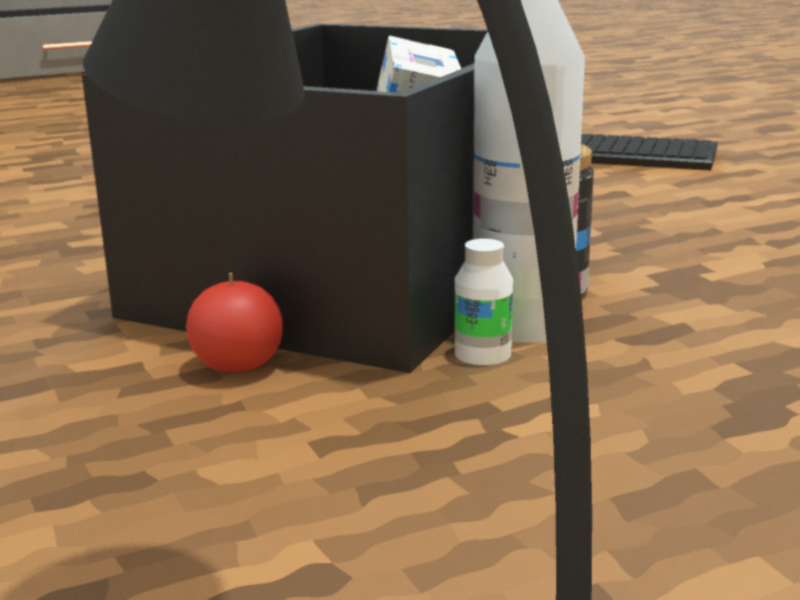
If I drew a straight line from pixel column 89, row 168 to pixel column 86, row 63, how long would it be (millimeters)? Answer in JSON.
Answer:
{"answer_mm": 1044}
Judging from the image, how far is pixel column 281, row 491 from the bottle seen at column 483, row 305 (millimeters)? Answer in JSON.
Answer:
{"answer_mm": 241}
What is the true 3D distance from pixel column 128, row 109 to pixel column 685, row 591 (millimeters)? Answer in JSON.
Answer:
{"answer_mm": 575}
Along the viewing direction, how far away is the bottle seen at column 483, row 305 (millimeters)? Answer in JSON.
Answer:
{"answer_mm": 814}
